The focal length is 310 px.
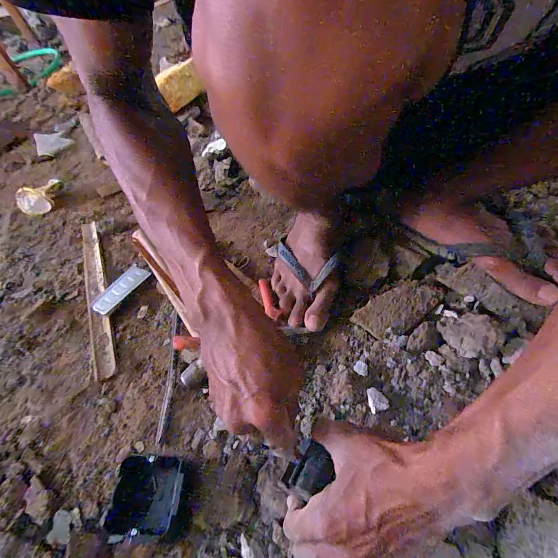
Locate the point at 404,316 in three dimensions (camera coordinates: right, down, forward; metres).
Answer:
(0.167, 0.050, 0.418)

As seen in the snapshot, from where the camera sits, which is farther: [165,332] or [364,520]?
[165,332]

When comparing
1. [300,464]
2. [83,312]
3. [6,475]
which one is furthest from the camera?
[83,312]

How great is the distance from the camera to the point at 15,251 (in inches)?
24.55

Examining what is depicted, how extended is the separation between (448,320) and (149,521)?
41.0 centimetres

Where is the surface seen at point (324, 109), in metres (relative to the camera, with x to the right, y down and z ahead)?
(0.065, -0.241, 0.445)

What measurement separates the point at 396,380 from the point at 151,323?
0.36 metres

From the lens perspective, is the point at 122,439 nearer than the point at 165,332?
Yes

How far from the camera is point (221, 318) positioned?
24.9 centimetres

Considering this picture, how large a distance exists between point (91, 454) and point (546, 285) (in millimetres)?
565

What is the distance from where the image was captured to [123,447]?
1.236 feet

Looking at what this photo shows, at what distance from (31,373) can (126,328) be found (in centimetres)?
14.2

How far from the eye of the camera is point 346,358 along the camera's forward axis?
399 mm

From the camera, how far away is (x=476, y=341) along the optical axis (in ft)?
1.19

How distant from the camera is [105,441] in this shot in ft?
1.26

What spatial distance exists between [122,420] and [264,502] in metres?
0.21

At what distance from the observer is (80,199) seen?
0.75 meters

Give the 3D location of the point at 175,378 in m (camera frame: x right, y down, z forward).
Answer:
(-0.137, 0.131, 0.413)

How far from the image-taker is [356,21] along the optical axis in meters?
0.40

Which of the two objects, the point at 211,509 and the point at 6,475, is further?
the point at 6,475

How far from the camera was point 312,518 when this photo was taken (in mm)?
229

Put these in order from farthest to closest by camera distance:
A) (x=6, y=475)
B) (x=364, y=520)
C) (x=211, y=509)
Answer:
(x=6, y=475)
(x=211, y=509)
(x=364, y=520)

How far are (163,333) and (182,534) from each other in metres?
0.24
